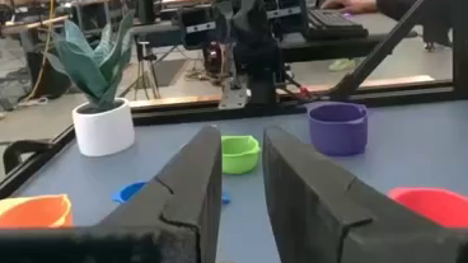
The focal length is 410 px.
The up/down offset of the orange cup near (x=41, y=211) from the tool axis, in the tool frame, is 25 centimeters down.
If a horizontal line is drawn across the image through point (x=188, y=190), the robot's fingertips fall above it.
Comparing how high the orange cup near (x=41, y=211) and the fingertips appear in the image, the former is lower.
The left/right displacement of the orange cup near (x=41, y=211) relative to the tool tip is 19 centimeters to the left.
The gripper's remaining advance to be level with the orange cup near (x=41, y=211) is 28 centimeters.
